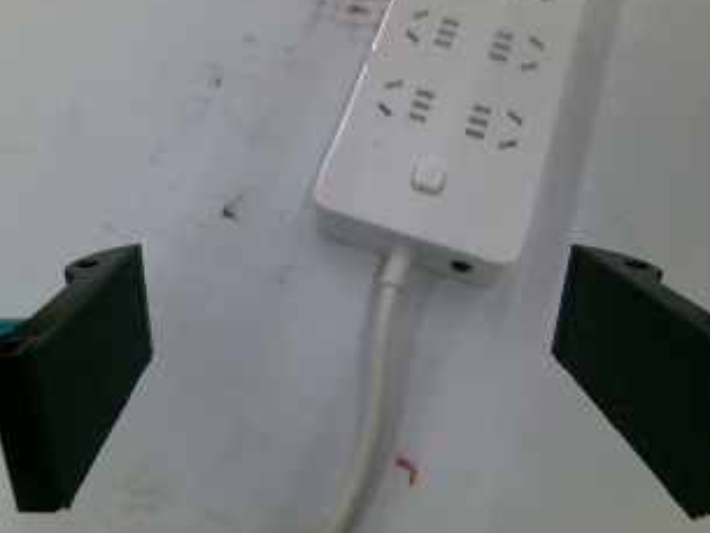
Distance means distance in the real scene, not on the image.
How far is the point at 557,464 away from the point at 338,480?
0.085 meters

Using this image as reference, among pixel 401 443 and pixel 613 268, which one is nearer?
pixel 613 268

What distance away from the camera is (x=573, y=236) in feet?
0.768

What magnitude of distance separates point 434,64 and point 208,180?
117 millimetres

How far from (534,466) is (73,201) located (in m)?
0.235

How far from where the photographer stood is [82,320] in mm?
76

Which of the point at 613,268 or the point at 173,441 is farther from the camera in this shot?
the point at 173,441

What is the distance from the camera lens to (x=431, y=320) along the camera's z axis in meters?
0.220

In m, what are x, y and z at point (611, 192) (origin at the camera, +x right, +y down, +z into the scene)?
(0.116, -0.034, 0.242)

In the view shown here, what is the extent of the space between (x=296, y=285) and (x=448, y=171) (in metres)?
0.080

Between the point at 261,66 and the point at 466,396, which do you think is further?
the point at 261,66

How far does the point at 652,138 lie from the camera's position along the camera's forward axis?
0.826 feet

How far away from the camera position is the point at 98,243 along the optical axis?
0.226 metres

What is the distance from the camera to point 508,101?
0.732 ft

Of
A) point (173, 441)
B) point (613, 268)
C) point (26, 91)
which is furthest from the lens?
point (26, 91)

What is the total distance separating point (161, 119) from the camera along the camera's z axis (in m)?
0.249

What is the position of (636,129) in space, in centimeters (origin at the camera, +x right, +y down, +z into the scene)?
(13.3, -6.6, 25.3)

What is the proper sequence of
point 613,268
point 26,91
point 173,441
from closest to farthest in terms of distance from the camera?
point 613,268 → point 173,441 → point 26,91

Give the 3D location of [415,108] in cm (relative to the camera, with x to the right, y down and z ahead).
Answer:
(2.5, -6.8, 22.0)

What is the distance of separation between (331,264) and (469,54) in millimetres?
112

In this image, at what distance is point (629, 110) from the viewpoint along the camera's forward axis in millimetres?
257

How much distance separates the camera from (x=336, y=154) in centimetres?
21.2

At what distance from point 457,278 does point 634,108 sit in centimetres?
12.8
